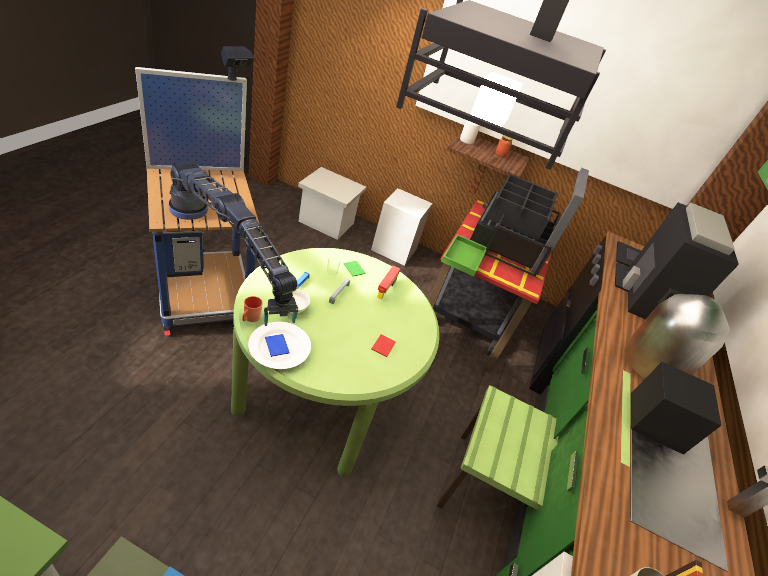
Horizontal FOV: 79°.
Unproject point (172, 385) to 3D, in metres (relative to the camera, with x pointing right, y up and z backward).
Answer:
(-1.230, -0.567, -2.716)

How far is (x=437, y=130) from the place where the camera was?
3.699m

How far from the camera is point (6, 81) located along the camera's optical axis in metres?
3.909

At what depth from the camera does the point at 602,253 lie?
3.085 meters

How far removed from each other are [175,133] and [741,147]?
3377 millimetres

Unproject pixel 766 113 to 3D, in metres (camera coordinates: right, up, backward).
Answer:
(2.207, 1.007, -2.694)

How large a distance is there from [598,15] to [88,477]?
3.790 metres

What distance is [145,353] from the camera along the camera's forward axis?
2830mm

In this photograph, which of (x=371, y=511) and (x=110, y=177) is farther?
(x=110, y=177)

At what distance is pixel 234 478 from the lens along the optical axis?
2411 millimetres

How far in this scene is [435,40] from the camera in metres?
1.201

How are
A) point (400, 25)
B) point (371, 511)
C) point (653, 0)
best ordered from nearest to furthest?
point (371, 511), point (653, 0), point (400, 25)

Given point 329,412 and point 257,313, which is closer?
point 257,313

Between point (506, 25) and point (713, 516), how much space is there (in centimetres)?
185.6

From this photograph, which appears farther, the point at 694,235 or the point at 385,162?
the point at 385,162

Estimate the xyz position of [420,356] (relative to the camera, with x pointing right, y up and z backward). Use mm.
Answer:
(180, -337, -2297)

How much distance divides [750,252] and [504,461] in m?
1.897

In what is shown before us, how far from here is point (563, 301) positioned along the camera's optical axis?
3506 mm

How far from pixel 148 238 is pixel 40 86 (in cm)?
200.4

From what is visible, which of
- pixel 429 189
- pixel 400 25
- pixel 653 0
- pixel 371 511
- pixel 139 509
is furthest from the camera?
pixel 429 189

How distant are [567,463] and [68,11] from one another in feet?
17.203

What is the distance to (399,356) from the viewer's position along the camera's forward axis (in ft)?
7.433

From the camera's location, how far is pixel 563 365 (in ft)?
9.590
